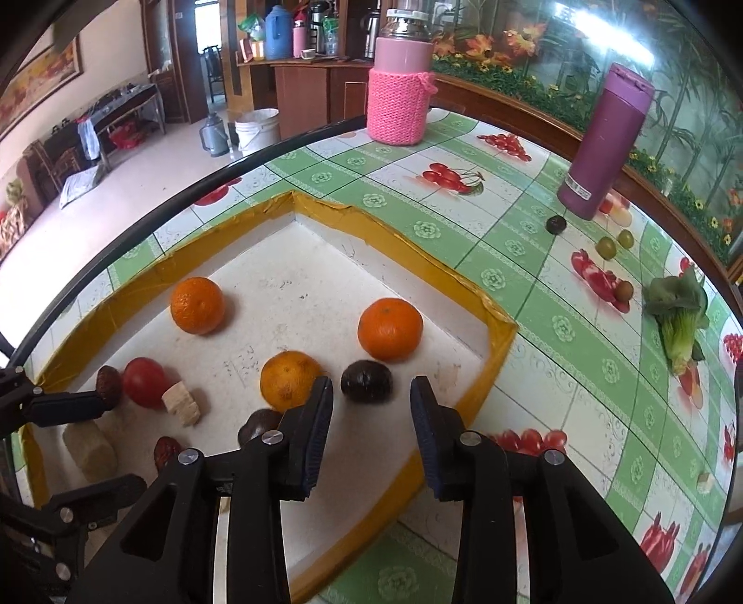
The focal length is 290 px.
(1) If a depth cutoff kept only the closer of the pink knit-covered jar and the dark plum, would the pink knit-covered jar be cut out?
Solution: yes
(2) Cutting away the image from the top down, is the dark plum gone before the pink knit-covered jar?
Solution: no
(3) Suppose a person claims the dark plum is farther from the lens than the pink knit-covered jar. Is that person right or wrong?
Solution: wrong
